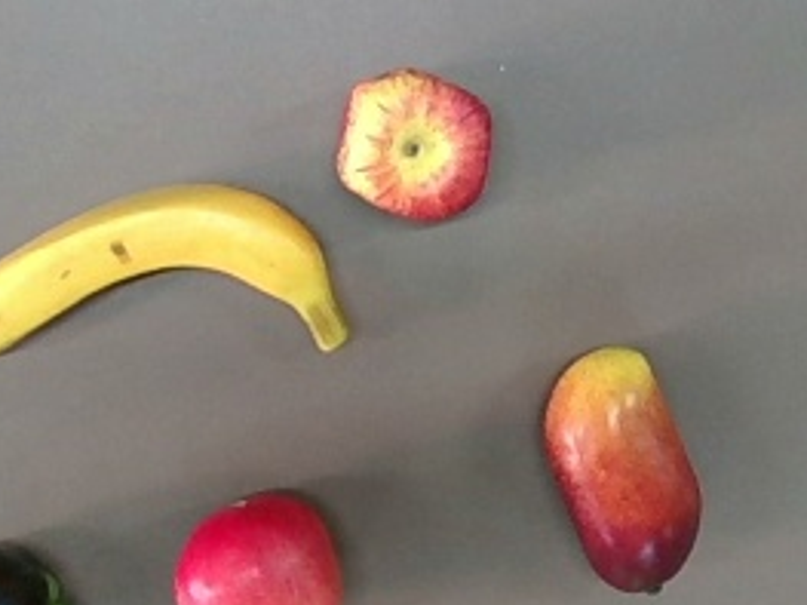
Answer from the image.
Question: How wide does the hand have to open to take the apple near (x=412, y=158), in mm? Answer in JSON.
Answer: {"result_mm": 63}

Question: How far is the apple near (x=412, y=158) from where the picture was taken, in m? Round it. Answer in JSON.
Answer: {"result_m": 0.51}

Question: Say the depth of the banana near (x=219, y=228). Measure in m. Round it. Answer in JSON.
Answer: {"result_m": 0.53}

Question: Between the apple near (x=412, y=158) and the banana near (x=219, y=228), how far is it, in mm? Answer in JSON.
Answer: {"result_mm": 97}

